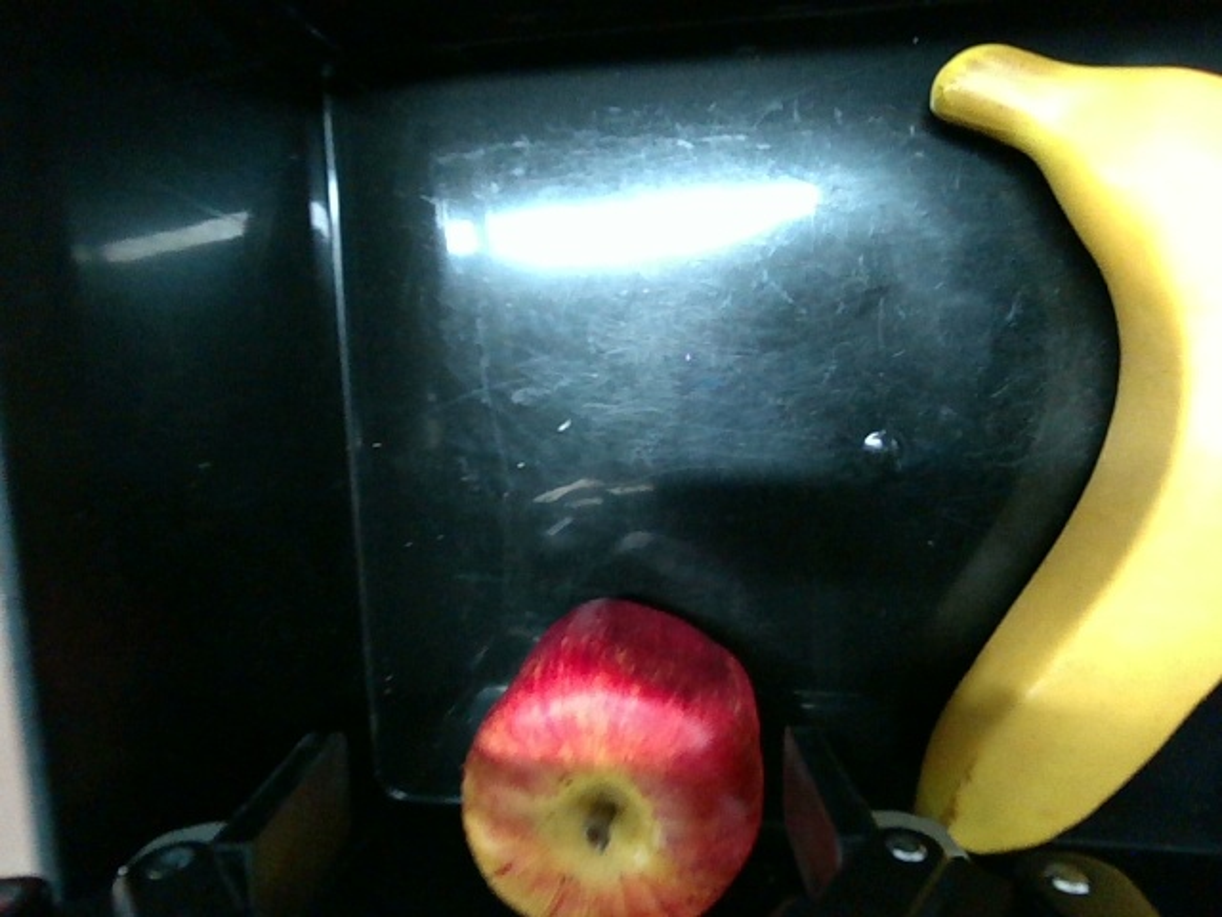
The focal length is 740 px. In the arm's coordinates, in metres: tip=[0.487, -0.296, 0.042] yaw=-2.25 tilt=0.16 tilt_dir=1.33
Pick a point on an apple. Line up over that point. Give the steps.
Apple: pixel (613, 761)
Where the gripper would land: (570, 746)
Offset right in the image ≈ 0.013 m
Offset up in the image ≈ 0.005 m (as if seen from straight overhead; perspective puts the point's pixel below the landing spot)
Image right, in the arm's axes = (cos(yaw), sin(yaw)) = (cos(-2.25), sin(-2.25)) = (-0.628, -0.778)
Image up, in the arm's axes = (-sin(yaw), cos(yaw)) = (0.778, -0.628)
Move = offset right × image right + offset up × image up = 0.013 × (-0.628, -0.778) + 0.005 × (0.778, -0.628) = (-0.004, -0.013) m
Goal = tip + move = (0.487, -0.296) + (-0.004, -0.013) = (0.483, -0.309) m
Distance to move = √((-0.004)² + (-0.013)²) = 0.014 m
Lined up already (within 0.02 m)? 0.014 < 0.02, so yes
